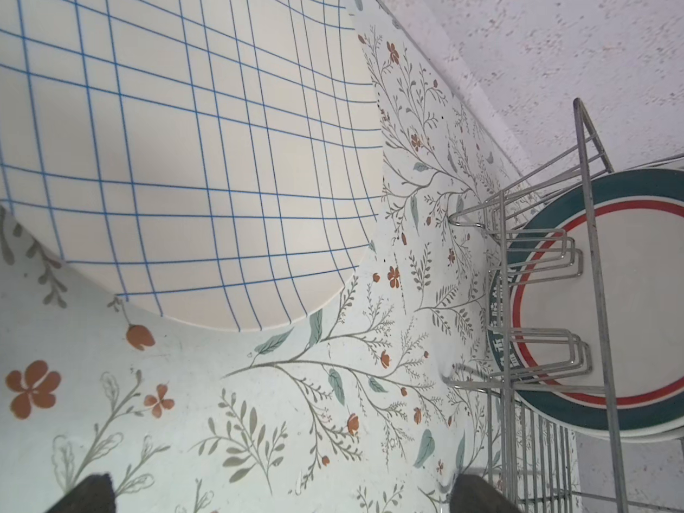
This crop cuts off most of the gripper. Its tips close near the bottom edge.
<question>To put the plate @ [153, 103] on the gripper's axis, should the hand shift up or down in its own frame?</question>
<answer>up</answer>
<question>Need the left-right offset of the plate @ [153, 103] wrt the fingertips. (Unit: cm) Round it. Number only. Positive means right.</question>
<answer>-6</answer>
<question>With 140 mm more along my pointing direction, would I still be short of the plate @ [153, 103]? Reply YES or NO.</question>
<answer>NO.</answer>
